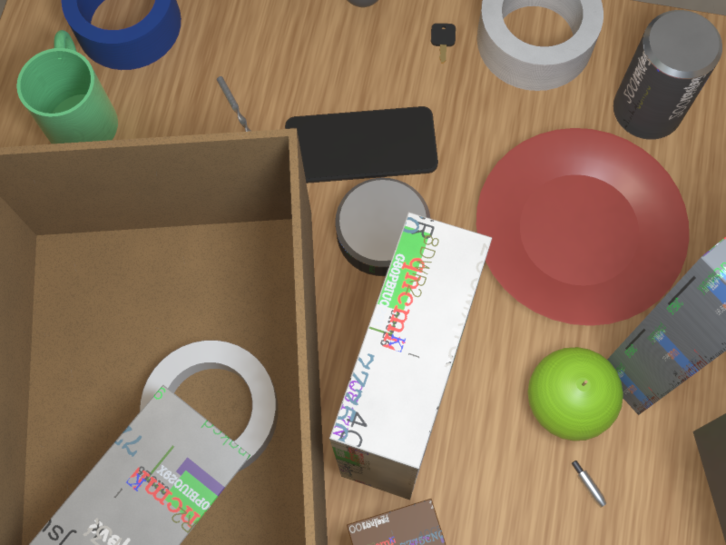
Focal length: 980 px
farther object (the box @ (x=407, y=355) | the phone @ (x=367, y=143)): The phone.
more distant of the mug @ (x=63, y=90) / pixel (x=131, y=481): The mug @ (x=63, y=90).
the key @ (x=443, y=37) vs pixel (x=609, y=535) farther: The key @ (x=443, y=37).
